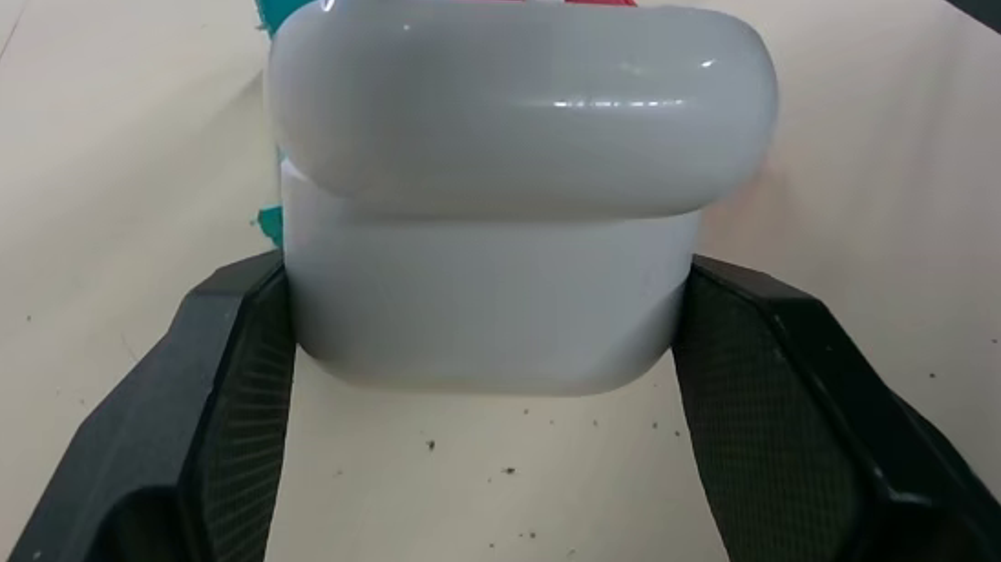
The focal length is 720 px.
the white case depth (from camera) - 8 cm
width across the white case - 5 cm
